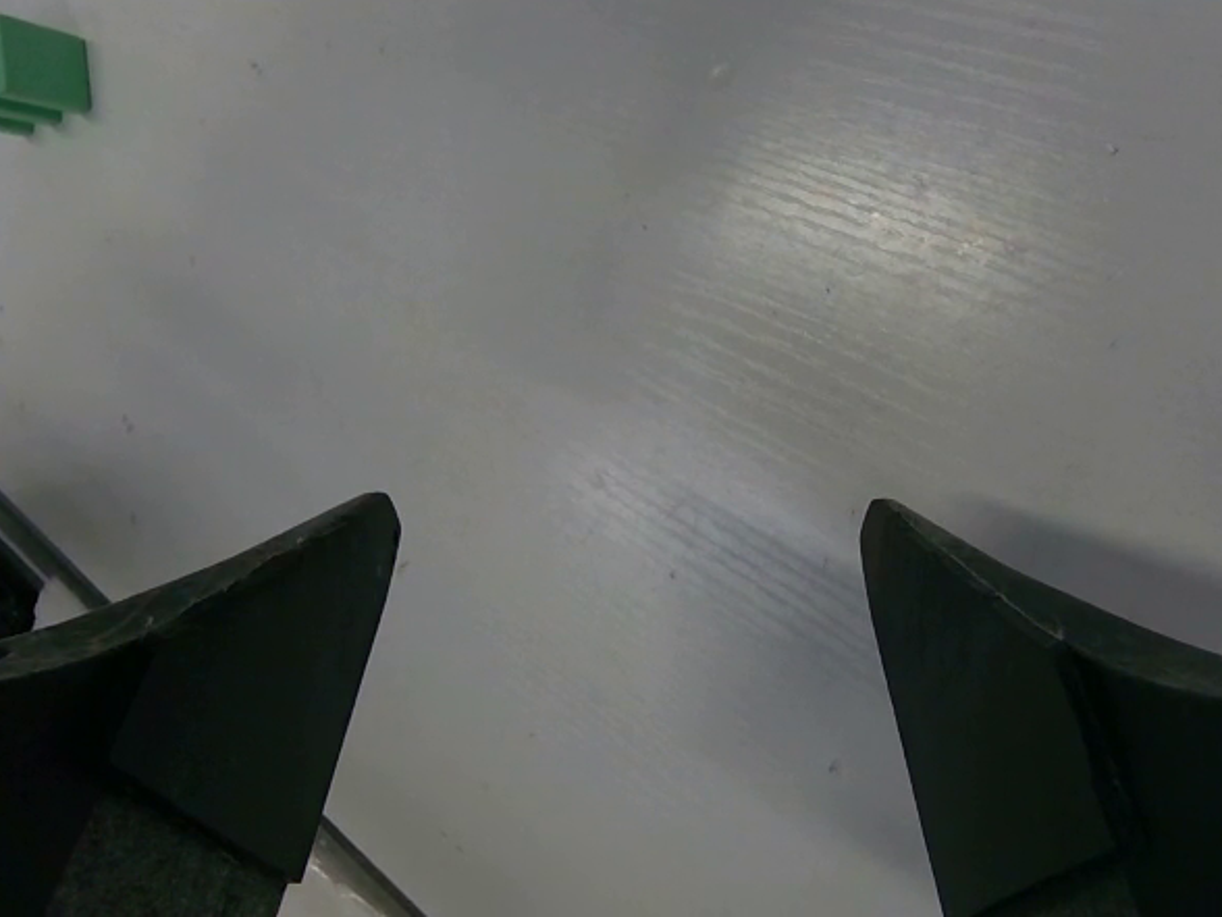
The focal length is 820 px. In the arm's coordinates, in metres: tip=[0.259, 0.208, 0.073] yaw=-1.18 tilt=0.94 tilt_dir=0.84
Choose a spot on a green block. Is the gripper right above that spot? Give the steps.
Green block: pixel (30, 69)
Spot straight below the gripper: (756, 480)
Offset right in the image ≈ -0.295 m
Offset up in the image ≈ 0.142 m
Image right, in the arm's axes = (cos(yaw), sin(yaw)) = (cos(-1.18), sin(-1.18)) = (0.381, -0.925)
Image up, in the arm's axes = (-sin(yaw), cos(yaw)) = (0.925, 0.381)
Move = offset right · image right + offset up · image up = -0.295 · (0.381, -0.925) + 0.142 · (0.925, 0.381) = (0.019, 0.327) m
Target = tip + move = (0.259, 0.208) + (0.019, 0.327) = (0.278, 0.535) m
Length of the move = √(0.019² + 0.327²) = 0.328 m
Lined up (within 0.02 m)? 0.328 ≥ 0.02, so no
